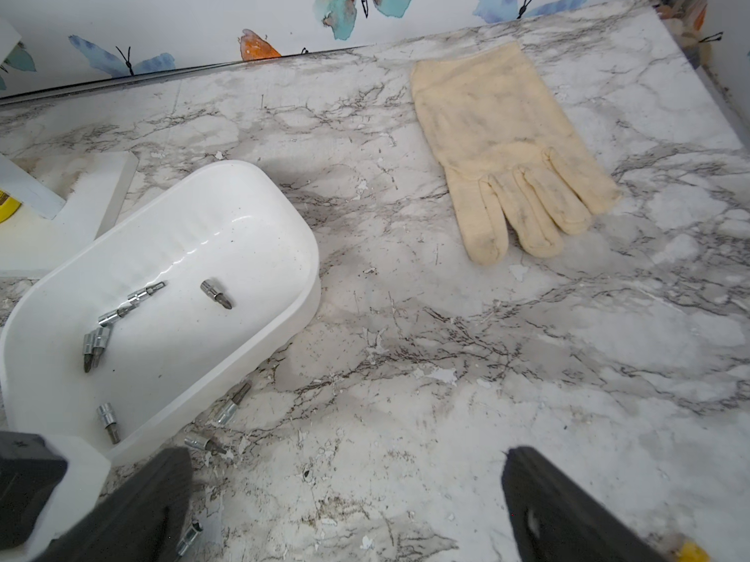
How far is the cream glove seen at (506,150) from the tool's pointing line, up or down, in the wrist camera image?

1.8 inches up.

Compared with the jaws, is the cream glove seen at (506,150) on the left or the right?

Right.

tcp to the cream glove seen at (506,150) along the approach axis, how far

Approximately 10.9 inches.

